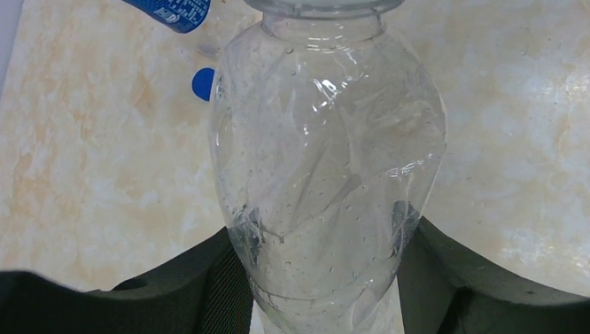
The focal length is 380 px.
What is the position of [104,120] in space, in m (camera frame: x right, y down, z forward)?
(-0.209, -0.051, 0.439)

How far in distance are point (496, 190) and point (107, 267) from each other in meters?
0.373

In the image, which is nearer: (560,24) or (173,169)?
(560,24)

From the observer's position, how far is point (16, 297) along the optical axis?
0.116 ft

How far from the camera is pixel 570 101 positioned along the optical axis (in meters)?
0.241

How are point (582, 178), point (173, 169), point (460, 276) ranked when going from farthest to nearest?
point (173, 169) > point (582, 178) > point (460, 276)

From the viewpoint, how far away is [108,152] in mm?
429

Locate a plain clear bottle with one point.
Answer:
(329, 171)

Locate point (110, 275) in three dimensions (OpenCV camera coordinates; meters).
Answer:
(-0.185, 0.110, 0.403)

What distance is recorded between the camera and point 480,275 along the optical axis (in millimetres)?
79

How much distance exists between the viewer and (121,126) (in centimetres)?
42.5

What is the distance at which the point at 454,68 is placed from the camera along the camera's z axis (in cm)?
27.8

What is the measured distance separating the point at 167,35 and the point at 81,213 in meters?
0.212

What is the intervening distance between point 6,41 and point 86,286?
13.86 inches

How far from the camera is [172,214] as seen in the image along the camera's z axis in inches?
14.90

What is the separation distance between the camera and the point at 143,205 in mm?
397

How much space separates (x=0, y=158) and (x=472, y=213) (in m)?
0.558

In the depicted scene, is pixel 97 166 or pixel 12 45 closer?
pixel 97 166
